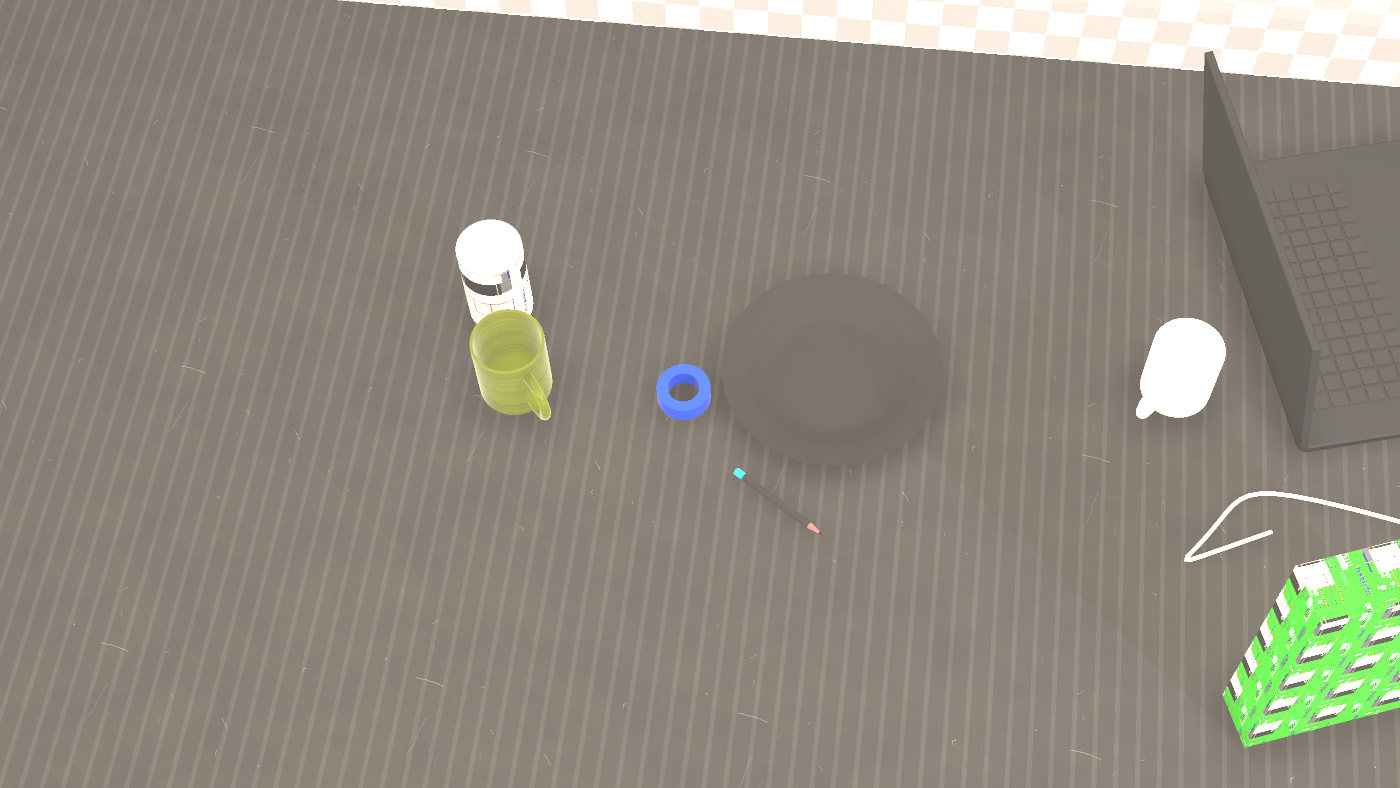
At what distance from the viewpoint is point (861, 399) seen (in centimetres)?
200.6

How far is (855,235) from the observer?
82.92 inches

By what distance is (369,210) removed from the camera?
2139 mm

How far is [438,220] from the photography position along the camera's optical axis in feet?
6.99

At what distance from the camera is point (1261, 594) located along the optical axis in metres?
1.90

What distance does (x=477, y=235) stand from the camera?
197.3 centimetres

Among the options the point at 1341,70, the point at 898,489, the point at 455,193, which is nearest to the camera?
the point at 898,489

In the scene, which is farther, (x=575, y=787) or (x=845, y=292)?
(x=845, y=292)

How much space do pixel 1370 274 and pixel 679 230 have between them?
0.72m

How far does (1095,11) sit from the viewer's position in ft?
7.89

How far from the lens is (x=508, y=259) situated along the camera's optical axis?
195.8 cm

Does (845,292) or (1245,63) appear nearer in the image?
(845,292)

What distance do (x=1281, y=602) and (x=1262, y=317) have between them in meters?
0.43

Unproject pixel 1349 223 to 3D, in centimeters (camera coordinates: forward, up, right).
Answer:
(208.2, 17.8, 67.8)

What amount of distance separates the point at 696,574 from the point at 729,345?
247 millimetres

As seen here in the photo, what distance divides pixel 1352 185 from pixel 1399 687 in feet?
1.92

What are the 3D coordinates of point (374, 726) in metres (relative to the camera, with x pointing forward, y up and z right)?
(1.856, -0.310, -0.303)
